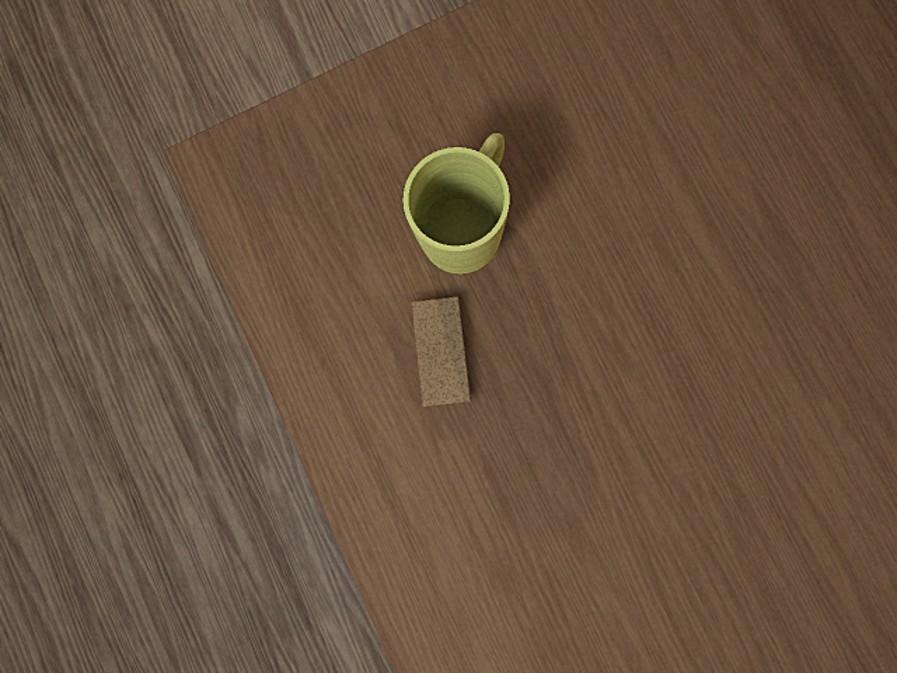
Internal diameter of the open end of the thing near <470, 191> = 6.4 centimeters
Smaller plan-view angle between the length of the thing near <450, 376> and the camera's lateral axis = 83 deg
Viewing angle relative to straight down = 6 deg
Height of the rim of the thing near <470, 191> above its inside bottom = 9.3 centimeters
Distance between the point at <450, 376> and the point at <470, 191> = 14.6 centimeters
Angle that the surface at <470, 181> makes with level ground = 88 deg
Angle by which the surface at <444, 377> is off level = 0 deg
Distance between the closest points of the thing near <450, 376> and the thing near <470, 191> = 2.0 centimeters
